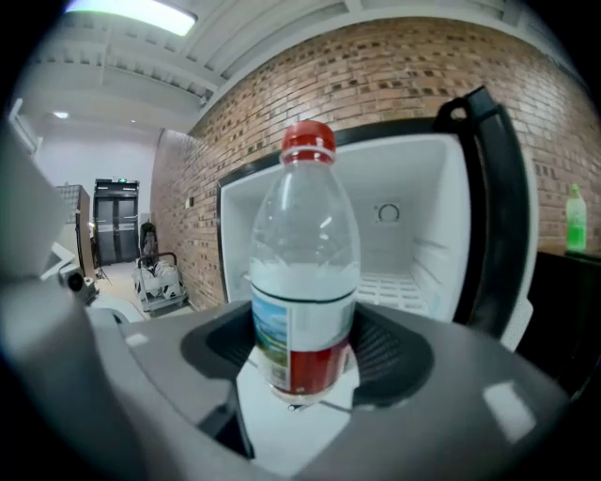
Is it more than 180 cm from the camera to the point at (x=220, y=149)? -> No.
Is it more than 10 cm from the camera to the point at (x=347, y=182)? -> Yes.
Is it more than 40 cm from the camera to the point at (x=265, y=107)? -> Yes.
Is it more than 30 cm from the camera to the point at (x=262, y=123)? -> Yes.
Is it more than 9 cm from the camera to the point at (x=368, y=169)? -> Yes.
